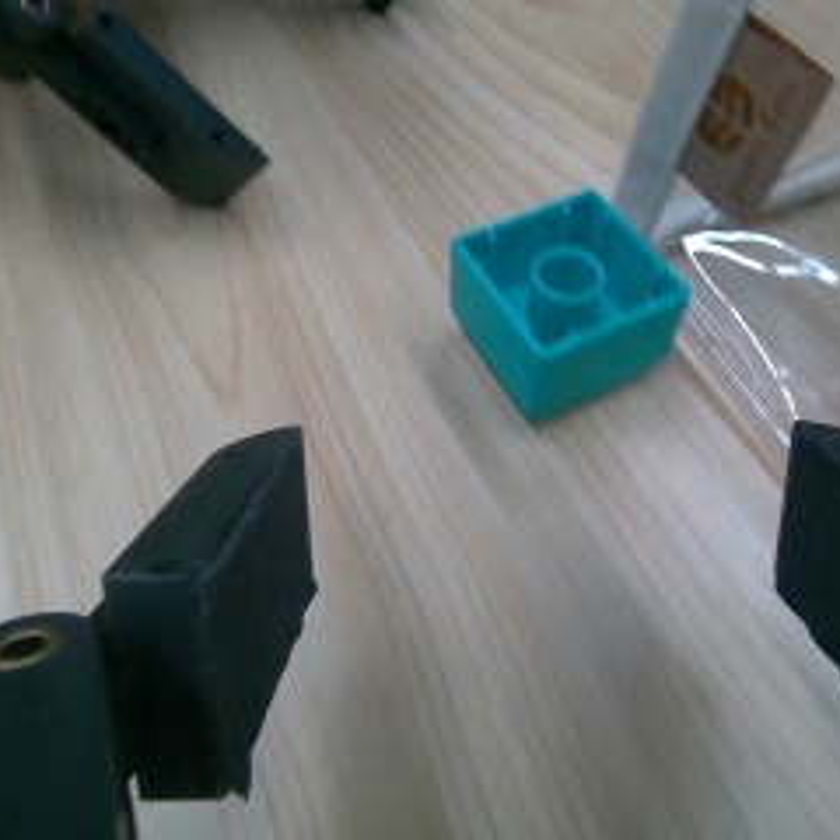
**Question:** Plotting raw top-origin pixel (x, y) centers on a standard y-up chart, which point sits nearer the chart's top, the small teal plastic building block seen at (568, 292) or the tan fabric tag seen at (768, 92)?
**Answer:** The small teal plastic building block

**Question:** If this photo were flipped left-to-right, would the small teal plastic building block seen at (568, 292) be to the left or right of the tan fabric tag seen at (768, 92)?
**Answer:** Right

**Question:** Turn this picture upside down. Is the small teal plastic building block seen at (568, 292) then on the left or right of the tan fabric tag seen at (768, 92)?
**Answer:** Right

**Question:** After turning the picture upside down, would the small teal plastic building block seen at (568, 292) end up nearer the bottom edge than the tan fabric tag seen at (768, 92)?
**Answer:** No

